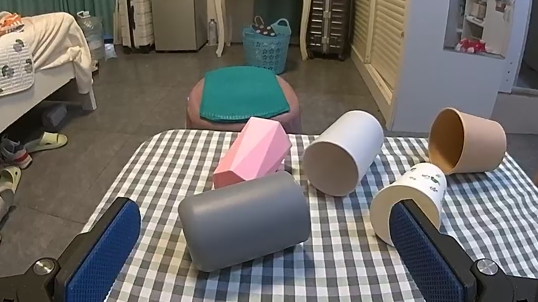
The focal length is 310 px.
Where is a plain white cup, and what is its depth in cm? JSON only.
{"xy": [344, 154], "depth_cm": 31.5}
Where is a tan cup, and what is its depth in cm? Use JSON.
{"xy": [468, 142], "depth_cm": 31.4}
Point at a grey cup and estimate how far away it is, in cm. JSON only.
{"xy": [245, 228], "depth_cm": 23.4}
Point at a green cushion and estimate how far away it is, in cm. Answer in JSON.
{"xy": [245, 99], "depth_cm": 68.1}
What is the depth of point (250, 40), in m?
2.04
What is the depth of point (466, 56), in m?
1.24
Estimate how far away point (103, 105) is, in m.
1.72
